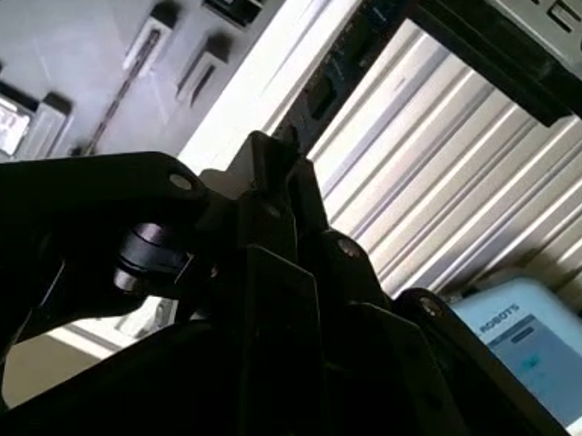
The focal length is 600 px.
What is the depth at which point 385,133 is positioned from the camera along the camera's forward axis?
0.39 m

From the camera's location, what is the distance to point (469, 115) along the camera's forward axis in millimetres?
391

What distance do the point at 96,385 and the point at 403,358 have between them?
44 millimetres

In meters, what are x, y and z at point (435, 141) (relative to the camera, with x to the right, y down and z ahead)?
(0.094, -0.050, 0.399)

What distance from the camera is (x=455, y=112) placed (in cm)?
38.9

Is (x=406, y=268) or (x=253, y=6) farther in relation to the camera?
(x=406, y=268)

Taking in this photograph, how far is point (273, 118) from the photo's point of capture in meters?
0.38

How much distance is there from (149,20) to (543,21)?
0.21 metres

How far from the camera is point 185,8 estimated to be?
13.22 inches

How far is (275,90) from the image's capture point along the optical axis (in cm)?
37.3

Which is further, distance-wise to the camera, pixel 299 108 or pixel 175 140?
pixel 175 140

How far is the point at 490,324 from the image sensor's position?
0.43m

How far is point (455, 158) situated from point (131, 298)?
0.34 metres

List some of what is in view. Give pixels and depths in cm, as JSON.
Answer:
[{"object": "computer case", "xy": [550, 5], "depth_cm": 18.6}, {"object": "ram", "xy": [369, 24], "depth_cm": 14.8}]

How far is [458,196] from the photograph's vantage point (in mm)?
423

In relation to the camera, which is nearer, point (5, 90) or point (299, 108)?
point (299, 108)

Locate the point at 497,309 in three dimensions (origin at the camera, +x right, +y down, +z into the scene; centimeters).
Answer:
(14.2, 6.3, 42.8)

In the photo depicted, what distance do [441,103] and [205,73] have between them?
0.15 metres
